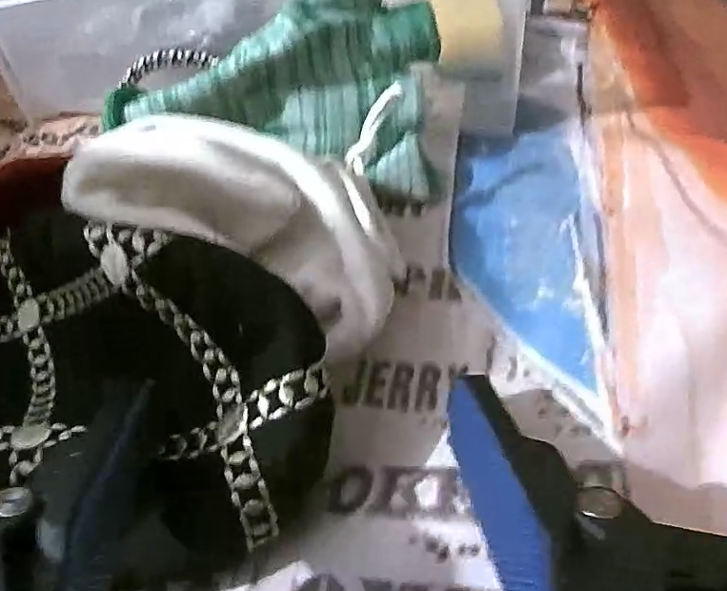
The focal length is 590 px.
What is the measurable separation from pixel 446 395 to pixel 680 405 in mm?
58

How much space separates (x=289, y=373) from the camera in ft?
0.377

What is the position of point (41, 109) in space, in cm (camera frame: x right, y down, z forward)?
(-17.1, -9.8, 26.8)

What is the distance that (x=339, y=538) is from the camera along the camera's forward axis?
0.118m

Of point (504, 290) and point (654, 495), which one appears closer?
point (654, 495)

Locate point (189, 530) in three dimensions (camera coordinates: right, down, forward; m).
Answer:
(-0.033, 0.047, 0.106)

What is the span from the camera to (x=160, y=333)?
0.410 ft

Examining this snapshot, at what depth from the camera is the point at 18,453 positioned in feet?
0.367

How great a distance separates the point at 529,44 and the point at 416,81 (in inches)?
4.52

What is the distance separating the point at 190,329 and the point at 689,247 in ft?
0.467

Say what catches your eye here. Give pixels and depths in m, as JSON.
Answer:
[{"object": "white cloth", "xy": [242, 204], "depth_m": 0.142}, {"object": "green striped cloth", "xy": [318, 71], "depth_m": 0.175}]

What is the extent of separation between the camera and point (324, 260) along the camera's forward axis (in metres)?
0.144

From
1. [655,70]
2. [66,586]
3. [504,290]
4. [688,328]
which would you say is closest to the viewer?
[66,586]

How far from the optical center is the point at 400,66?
0.593ft

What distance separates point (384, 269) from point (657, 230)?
91mm

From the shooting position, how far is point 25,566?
6.4 centimetres

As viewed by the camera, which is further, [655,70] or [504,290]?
[655,70]

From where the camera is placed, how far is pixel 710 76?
0.232 meters
